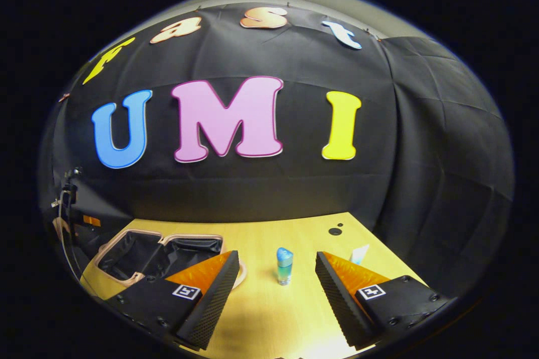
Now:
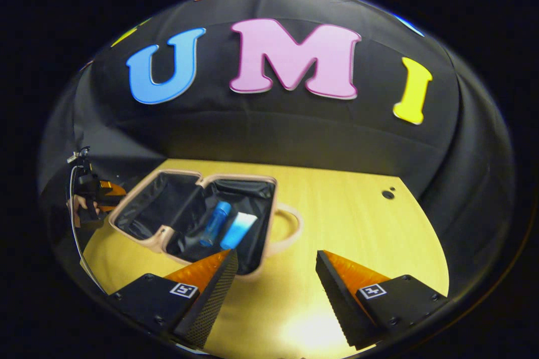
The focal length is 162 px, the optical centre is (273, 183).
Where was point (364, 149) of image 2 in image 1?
[302, 195]
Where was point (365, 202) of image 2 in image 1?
[311, 242]
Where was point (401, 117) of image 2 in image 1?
[331, 158]
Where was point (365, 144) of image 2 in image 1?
[301, 191]
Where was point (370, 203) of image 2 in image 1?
[316, 243]
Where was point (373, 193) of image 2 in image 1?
[319, 233]
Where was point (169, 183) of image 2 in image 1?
[137, 240]
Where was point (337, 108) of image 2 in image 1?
[268, 165]
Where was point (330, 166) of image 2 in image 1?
[275, 216]
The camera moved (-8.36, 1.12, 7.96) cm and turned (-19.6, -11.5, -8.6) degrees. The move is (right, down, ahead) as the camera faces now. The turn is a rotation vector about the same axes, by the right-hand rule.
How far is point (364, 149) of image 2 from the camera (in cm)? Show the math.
Same point in image 1: (302, 195)
Lens distortion: too large to triangulate
Estimated depth ~ 51.4 cm
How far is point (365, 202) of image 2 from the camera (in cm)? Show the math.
Same point in image 1: (311, 242)
Lens distortion: too large to triangulate
Estimated depth ~ 47.6 cm
